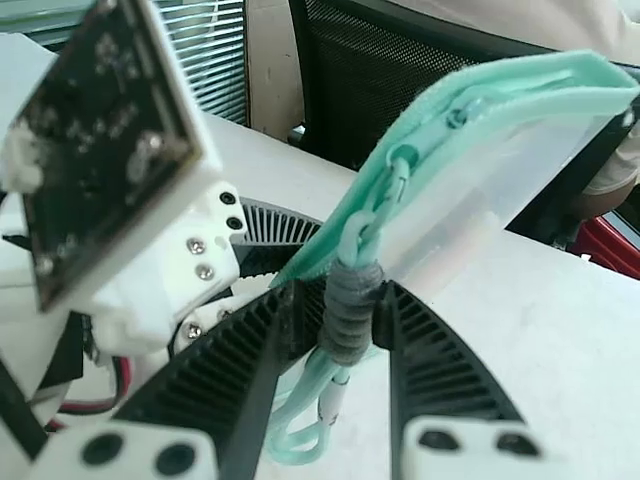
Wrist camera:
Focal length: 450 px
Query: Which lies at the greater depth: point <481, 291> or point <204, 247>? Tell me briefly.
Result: Point <481, 291> lies farther out.
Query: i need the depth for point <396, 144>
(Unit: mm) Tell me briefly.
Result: Looks like 116 mm.
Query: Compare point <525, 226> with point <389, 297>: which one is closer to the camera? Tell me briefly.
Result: I'd say point <389, 297>.
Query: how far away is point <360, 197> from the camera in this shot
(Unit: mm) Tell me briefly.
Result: 126 mm or so.
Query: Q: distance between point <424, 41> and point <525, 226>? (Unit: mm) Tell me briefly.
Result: I'd say 283 mm.
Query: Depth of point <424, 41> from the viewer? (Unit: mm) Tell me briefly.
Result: 466 mm or so.
